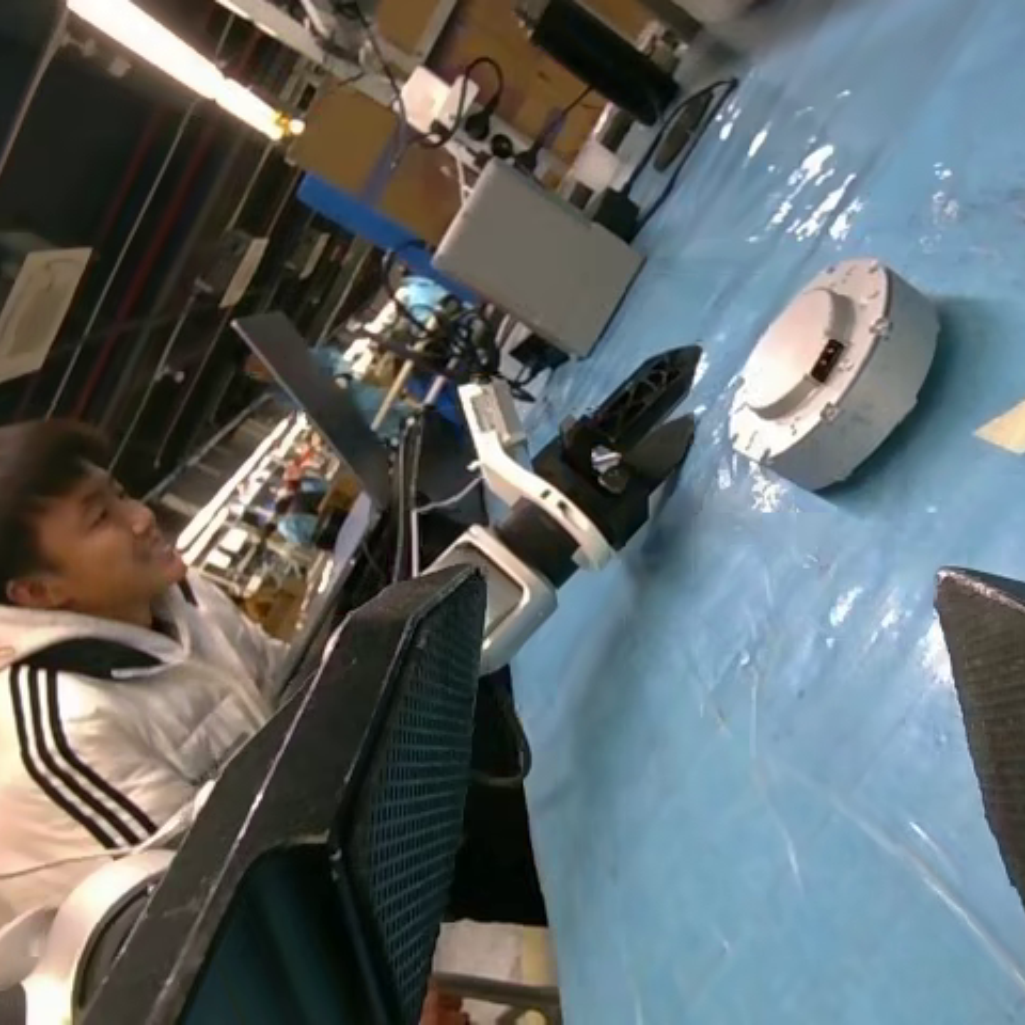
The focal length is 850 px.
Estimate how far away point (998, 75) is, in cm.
36.5
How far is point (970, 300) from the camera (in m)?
0.304
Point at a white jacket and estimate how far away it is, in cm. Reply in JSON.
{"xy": [95, 663], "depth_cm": 95.9}
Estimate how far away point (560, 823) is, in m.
0.387
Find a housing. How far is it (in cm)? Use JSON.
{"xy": [838, 376], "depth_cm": 28.6}
